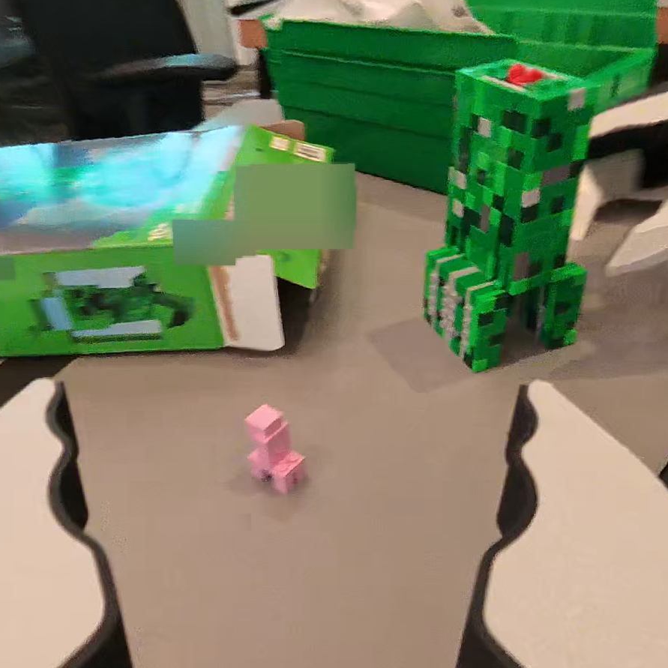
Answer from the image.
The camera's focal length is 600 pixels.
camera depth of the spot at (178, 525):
0.276 m
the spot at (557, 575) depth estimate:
0.077 m
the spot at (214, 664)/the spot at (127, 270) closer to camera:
the spot at (214, 664)
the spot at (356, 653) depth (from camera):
0.221 m
